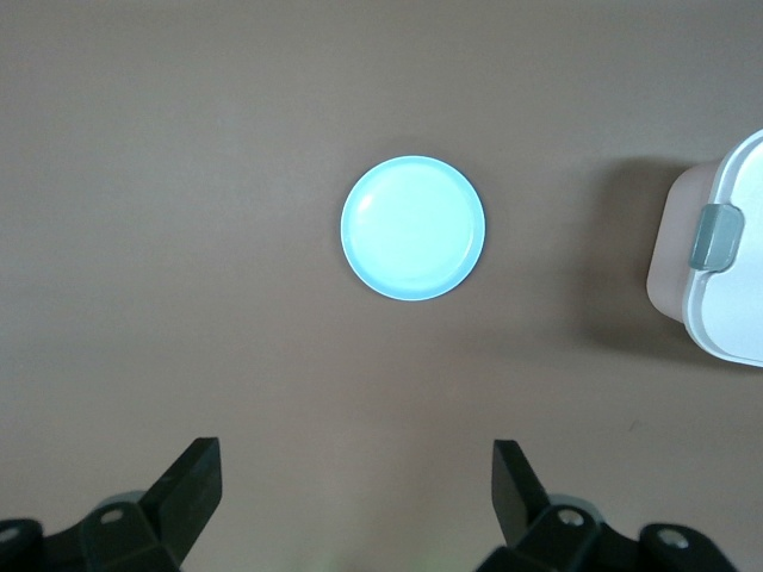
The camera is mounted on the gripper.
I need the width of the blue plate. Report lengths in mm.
188 mm
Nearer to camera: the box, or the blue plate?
the box
